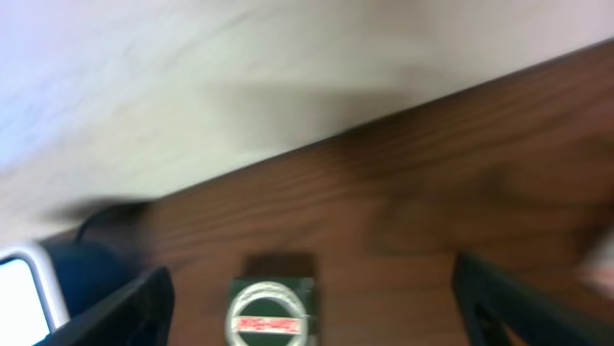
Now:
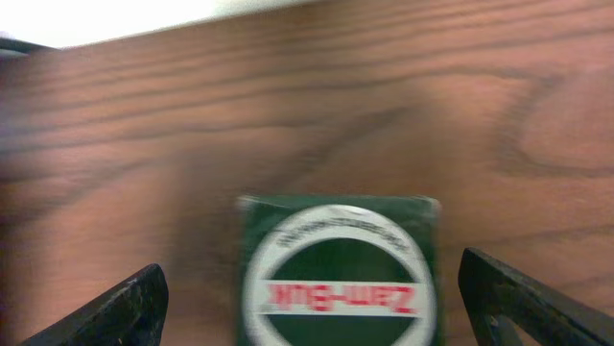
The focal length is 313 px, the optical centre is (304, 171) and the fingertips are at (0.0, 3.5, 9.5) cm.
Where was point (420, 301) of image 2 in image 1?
[301, 327]
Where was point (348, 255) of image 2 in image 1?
[271, 304]
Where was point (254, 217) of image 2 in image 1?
[233, 287]
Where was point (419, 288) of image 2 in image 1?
[301, 320]
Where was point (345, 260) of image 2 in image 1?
[269, 307]
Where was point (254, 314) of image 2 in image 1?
[232, 330]
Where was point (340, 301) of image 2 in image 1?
[267, 325]
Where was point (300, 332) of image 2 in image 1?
[250, 339]
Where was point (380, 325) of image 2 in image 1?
[283, 339]
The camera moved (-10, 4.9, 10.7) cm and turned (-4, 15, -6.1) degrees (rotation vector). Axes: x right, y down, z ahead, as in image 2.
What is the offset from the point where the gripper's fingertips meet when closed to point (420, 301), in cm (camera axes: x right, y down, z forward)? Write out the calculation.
Match in image 1: (301, 327)
Lens distortion: small
Corrected for the turn = (301, 327) rotated by (4, -15, 6.1) degrees = (203, 301)
Disparity in x = 203 - 420 = -217 px
Pixels from centre = 203 - 304 = -101 px
Depth = (focal length * move right - pixels from centre * move ahead) / disparity = (313 * (-10) - (-101) * 10.7) / (-217) = (-3130 - (-1080.7)) / (-217) = -2049.3 / (-217) = 9.4 cm
Right of the camera = (x - centre x) * depth / focal length = (420 - 304) * 9.4 / 313 = 3.5 cm
Down from the camera = (y - centre y) * depth / focal length = (301 - 171) * 9.4 / 313 = 3.9 cm
Offset = (right, down, depth) - fingertips = (3.5, 3.9, 9.4) - (0.0, 3.5, 9.5) = (3.5, 0.4, -0.1) cm
Between the fingers? maybe
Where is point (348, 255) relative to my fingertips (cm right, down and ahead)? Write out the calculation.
Match in image 1: (271, 304)
Lens distortion: small
Corrected for the turn = (271, 304) rotated by (4, -15, 6.1) degrees = (172, 278)
Disparity in x = 172 - 348 = -176 px
Pixels from centre = 172 - 304 = -132 px
Depth = (focal length * move right - pixels from centre * move ahead) / disparity = (313 * (-10) - (-132) * 10.7) / (-176) = (-3130 - (-1412.4)) / (-176) = -1717.6 / (-176) = 9.8 cm
Right of the camera = (x - centre x) * depth / focal length = (348 - 304) * 9.8 / 313 = 1.4 cm
Down from the camera = (y - centre y) * depth / focal length = (255 - 171) * 9.8 / 313 = 2.6 cm
Offset = (right, down, depth) - fingertips = (1.4, 2.6, 9.8) - (0.0, 3.5, 9.5) = (1.4, -0.9, 0.3) cm
Between the fingers? maybe
